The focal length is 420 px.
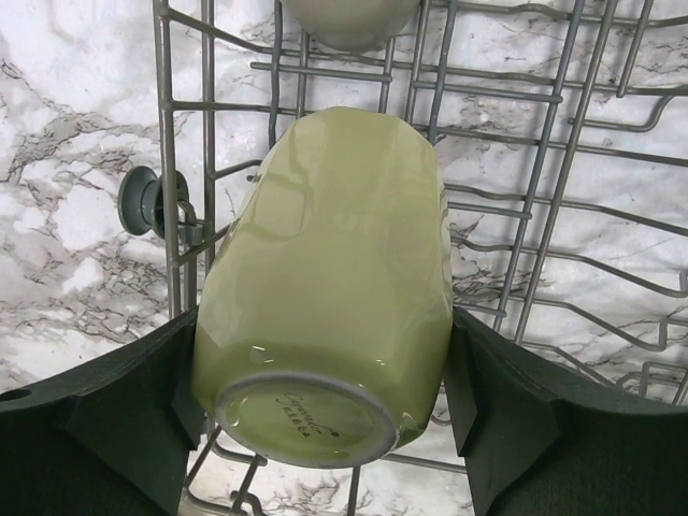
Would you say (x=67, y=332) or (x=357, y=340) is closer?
(x=357, y=340)

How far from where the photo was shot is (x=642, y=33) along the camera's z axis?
195 mm

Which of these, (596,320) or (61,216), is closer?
(596,320)

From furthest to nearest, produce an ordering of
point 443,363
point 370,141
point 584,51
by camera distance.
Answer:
point 584,51 → point 370,141 → point 443,363

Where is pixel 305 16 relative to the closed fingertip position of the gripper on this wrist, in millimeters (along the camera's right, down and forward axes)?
(-10, -115, 15)

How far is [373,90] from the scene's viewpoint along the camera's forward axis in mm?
222

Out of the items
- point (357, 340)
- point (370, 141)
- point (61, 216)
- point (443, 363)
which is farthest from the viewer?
point (61, 216)

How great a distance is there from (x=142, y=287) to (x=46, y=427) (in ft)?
0.797

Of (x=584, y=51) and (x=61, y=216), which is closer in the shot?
(x=584, y=51)

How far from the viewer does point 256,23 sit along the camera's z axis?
22.1cm

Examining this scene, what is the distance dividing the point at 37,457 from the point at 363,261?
78 millimetres

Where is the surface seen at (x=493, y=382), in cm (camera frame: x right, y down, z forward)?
(3.4, 2.8, 9.8)

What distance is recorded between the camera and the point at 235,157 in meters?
0.246

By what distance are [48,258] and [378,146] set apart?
0.877ft

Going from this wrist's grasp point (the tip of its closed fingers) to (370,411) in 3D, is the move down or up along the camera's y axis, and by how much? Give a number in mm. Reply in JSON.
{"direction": "down", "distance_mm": 18}

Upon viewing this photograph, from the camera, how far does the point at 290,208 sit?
122mm

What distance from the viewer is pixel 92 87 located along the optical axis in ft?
0.807

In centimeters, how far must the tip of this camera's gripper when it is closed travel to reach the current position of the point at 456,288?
12.9

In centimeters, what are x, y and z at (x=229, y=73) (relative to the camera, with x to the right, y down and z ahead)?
(-6.5, -10.5, 23.1)

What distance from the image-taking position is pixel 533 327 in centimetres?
25.7

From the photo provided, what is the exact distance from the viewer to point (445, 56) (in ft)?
0.677

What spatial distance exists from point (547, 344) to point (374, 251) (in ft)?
0.622

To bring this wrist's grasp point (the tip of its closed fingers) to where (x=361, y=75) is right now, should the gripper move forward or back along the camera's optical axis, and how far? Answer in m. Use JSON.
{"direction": "forward", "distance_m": 0.064}

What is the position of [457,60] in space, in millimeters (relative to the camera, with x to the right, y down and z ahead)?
(56, -103, 213)

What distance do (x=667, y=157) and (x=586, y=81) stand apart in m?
0.059

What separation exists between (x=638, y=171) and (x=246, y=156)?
0.699ft

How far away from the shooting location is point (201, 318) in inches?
4.41
